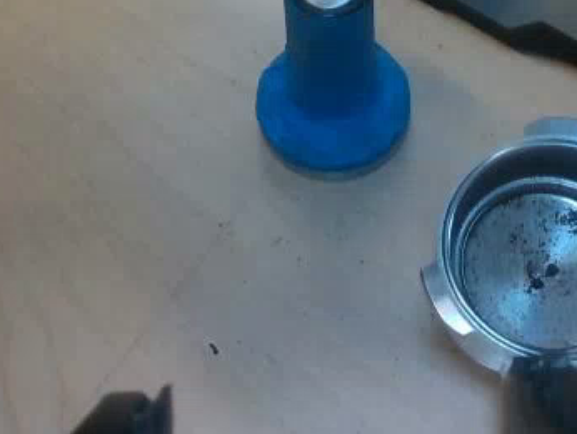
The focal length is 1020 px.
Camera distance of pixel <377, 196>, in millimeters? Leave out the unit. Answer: 328
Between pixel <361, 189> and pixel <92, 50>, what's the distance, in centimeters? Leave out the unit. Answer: 10.8
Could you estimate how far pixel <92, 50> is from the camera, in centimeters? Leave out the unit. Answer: 35.9
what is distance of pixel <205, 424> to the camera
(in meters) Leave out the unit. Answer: 0.298
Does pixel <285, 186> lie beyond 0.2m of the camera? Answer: yes
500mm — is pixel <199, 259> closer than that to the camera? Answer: yes
